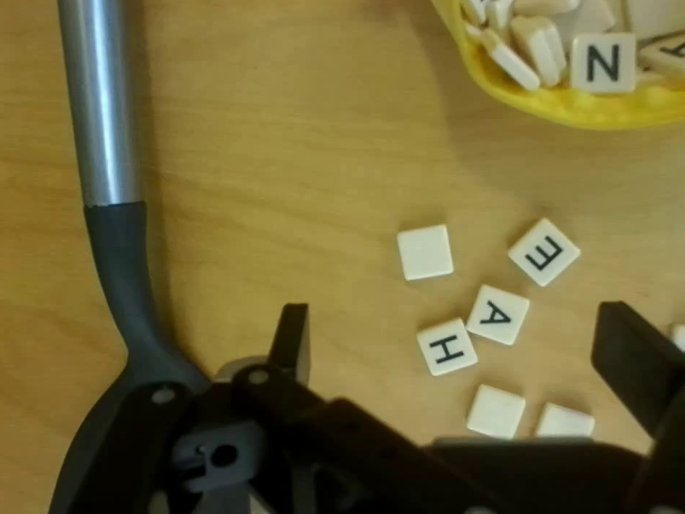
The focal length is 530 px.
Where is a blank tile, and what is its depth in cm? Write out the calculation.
Position in the image: (495, 414)
Endpoints: (472, 405), (518, 421)
Size in the image = √((518 - 472)² + (421 - 405)²) = 49 px
Real size ≈ 1.8 cm
Distance = focal length × real size / size in the image = 530 × 1.8 / 49 = 19.5 cm
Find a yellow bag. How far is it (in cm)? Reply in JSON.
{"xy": [653, 106], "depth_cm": 15.2}
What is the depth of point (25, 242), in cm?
22.9
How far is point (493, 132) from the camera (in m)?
0.19
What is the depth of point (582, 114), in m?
0.15
